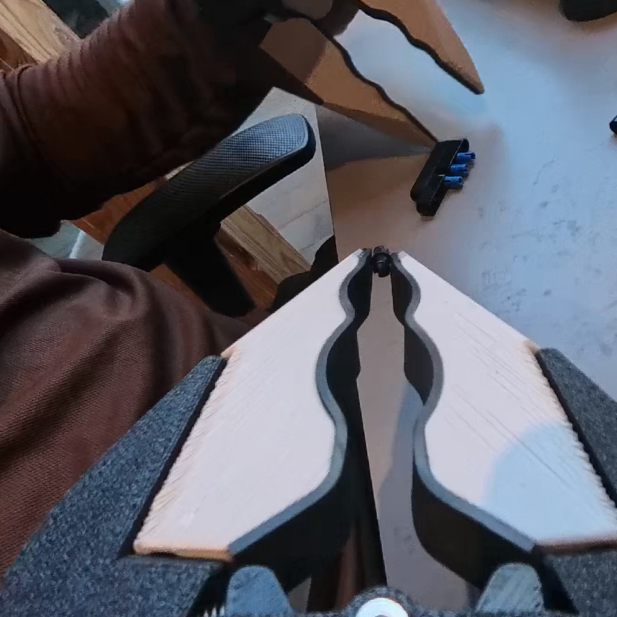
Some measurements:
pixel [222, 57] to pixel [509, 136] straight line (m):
0.190
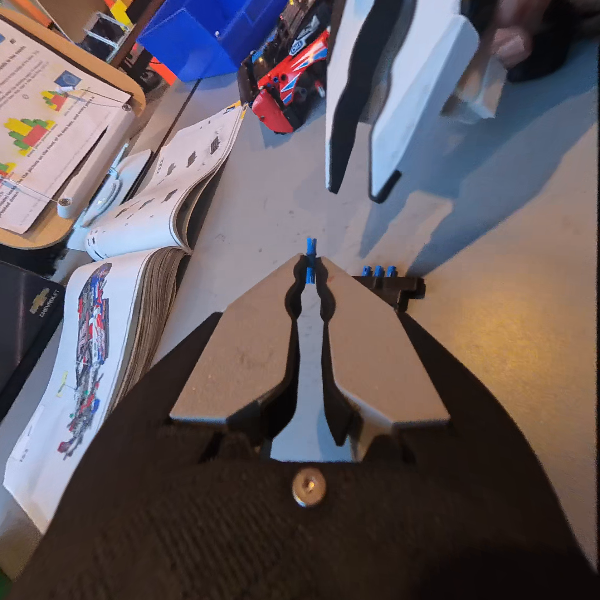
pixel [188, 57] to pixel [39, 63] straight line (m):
0.223
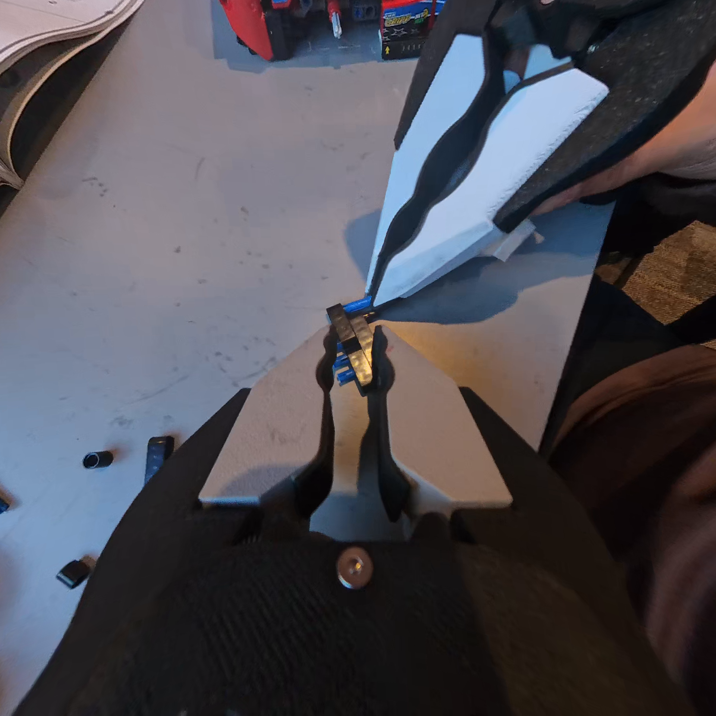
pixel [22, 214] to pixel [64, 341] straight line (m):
0.084
